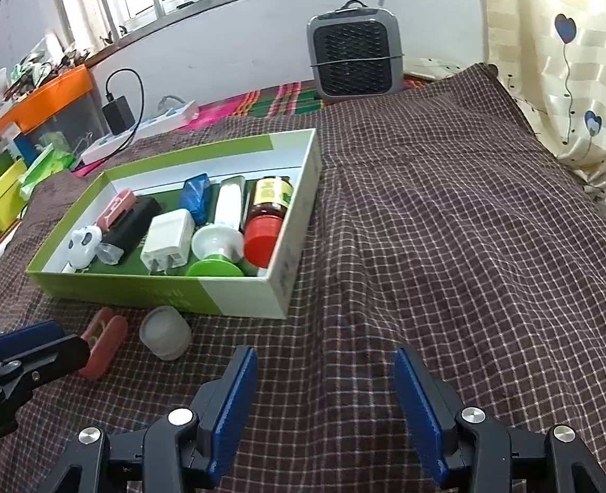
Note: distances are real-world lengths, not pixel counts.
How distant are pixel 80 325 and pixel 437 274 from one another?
0.810 feet

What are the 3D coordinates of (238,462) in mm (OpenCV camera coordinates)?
(-30, 92, 115)

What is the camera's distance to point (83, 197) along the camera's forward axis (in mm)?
277

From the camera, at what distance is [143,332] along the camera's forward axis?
16.1cm

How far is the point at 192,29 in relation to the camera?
53.0 cm

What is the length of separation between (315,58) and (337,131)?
140 mm

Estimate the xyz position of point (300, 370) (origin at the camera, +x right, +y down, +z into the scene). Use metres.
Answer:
(-0.001, 0.058, 0.145)

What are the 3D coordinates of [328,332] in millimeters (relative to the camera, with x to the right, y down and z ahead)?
(11, 38, 140)

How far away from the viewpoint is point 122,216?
0.778 ft

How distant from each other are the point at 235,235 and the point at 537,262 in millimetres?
183

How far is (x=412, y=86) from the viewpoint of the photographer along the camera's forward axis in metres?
0.43

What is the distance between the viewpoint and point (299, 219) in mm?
193

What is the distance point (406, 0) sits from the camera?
42.3 centimetres

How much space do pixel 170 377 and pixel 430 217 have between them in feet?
0.60

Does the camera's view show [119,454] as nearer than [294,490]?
Yes

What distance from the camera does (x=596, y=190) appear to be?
338mm

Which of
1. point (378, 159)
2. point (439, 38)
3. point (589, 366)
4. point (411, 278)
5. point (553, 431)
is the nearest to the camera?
point (553, 431)

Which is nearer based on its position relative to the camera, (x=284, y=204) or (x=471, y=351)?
(x=471, y=351)

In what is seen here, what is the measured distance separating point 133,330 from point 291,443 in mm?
126

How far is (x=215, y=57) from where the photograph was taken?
22.31 inches

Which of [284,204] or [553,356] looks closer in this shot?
[553,356]

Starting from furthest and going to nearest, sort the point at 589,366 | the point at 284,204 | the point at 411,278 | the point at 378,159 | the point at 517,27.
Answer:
the point at 517,27 > the point at 378,159 > the point at 284,204 > the point at 411,278 > the point at 589,366

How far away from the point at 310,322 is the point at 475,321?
0.274 ft
